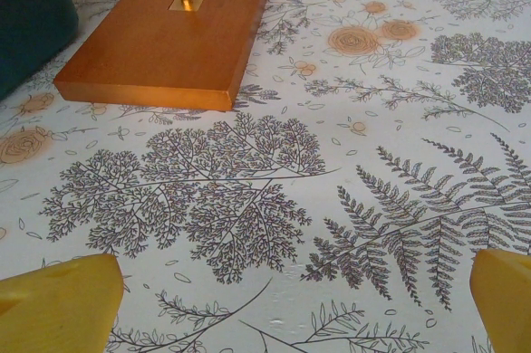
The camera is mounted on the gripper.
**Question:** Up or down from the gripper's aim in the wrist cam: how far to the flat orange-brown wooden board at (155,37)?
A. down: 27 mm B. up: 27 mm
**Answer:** B. up: 27 mm

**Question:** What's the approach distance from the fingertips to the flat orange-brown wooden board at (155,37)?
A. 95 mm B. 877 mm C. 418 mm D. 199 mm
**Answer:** D. 199 mm

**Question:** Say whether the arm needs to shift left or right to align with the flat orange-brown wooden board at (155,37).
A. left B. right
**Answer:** A. left

